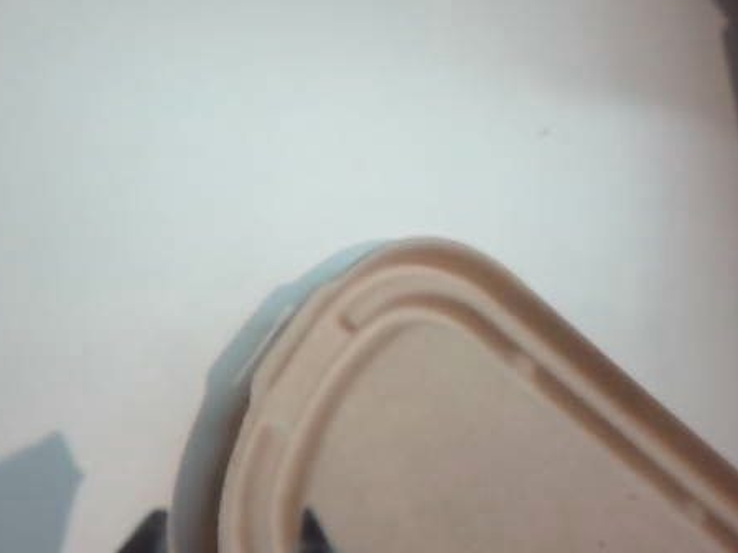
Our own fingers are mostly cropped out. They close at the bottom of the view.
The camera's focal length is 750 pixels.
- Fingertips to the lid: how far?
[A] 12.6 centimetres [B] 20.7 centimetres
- [A]
